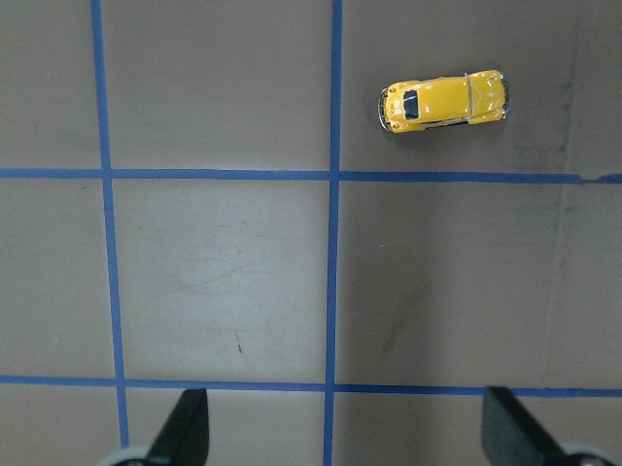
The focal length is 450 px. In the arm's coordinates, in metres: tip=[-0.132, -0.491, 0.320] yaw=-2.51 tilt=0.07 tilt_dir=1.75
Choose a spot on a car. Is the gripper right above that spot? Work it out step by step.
Car: pixel (411, 106)
Where the gripper would land: (334, 238)
Offset right in the image ≈ 0.072 m
Offset up in the image ≈ 0.132 m
Image right, in the arm's axes = (cos(yaw), sin(yaw)) = (cos(-2.51), sin(-2.51)) = (-0.807, -0.590)
Image up, in the arm's axes = (-sin(yaw), cos(yaw)) = (0.590, -0.807)
Move = offset right × image right + offset up × image up = 0.072 × (-0.807, -0.590) + 0.132 × (0.590, -0.807) = (0.020, -0.149) m
New position = tip + move = (-0.132, -0.491) + (0.020, -0.149) = (-0.112, -0.640) m
Distance to move = √(0.020² + (-0.149)²) = 0.150 m
Lined up (within 0.02 m)? 0.150 ≥ 0.02, so no
